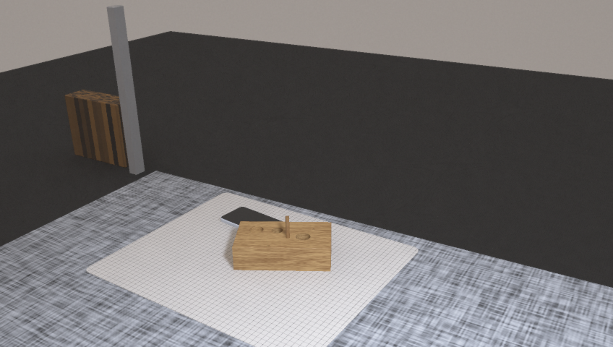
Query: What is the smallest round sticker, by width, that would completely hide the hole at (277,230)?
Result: 2.1 cm
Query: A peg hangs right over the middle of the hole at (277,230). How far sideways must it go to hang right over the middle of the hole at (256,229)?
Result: 3.8 cm
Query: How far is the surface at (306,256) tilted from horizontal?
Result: 90°
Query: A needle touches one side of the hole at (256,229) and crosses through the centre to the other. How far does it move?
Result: 2.6 cm
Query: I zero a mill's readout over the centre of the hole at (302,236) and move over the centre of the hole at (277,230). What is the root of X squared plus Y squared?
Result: 5.3 cm
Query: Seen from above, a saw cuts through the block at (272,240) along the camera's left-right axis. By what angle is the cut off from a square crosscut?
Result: 87°
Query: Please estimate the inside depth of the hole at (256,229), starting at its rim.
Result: 0.9 cm
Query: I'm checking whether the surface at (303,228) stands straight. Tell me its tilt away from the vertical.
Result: 90°
